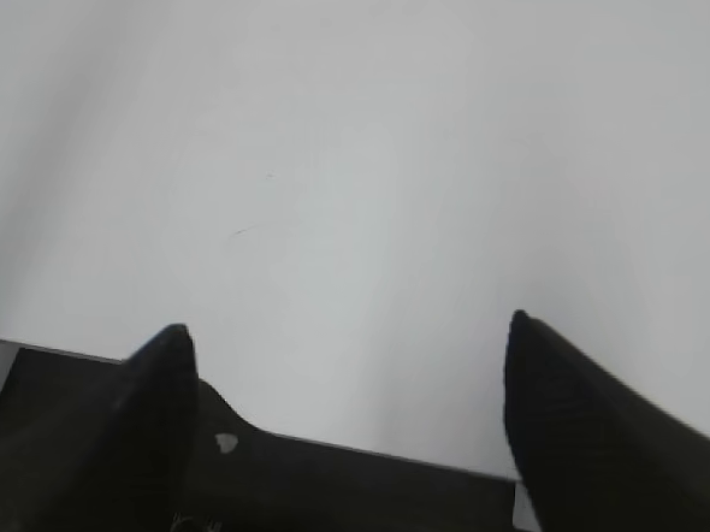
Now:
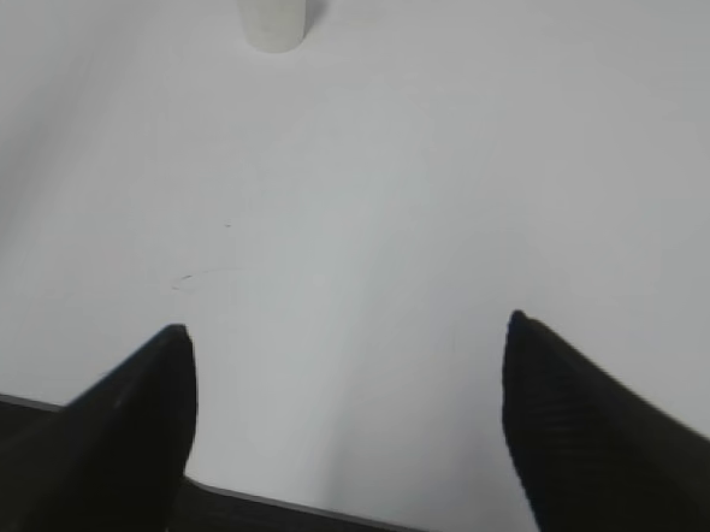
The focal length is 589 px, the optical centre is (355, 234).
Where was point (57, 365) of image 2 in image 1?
[124, 320]
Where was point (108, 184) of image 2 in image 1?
[153, 140]
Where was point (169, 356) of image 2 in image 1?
on the gripper
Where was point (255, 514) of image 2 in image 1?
[311, 452]
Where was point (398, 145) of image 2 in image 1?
[437, 83]
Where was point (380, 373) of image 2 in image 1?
[422, 322]
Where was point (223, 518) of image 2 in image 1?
[282, 456]
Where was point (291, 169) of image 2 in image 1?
[329, 116]
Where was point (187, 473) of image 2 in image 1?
[248, 417]
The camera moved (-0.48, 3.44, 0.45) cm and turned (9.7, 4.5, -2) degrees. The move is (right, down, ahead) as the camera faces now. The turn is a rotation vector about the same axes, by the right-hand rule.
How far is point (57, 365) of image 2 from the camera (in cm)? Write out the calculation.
In image 1: (124, 320)
Lens distortion: small
Corrected for the turn = (124, 320) rotated by (-9.7, -4.5, 2) degrees = (53, 421)
Shift in y = 421 - 365 = 56 px
Pixels from centre = 421 - 234 = 187 px
Depth = (focal length * move down - pixels from centre * move ahead) / shift = (589 * 3.44 - 187 * 0.45) / 56 = (2026.16 - 84.15) / 56 = 1942.01 / 56 = 34.7 cm
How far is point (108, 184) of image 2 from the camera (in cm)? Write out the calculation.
In image 1: (153, 140)
Lens distortion: small
Corrected for the turn = (153, 140) rotated by (-9.7, -4.5, 2) degrees = (105, 231)
Shift in y = 231 - 184 = 47 px
Pixels from centre = 231 - 234 = -3 px
Depth = (focal length * move down - pixels from centre * move ahead) / shift = (589 * 3.44 - (-3) * 0.45) / 47 = (2026.16 - (-1.35)) / 47 = 2027.51 / 47 = 43.1 cm
